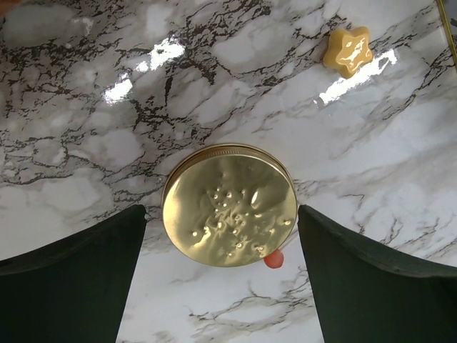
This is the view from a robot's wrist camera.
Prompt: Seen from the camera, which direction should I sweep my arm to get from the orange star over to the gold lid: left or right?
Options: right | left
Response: left

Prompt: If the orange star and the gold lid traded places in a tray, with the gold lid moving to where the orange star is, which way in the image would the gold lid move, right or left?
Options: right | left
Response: right

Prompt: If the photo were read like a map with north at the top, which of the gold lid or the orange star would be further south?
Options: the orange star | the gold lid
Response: the gold lid

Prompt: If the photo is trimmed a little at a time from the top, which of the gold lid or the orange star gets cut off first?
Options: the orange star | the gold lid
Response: the orange star

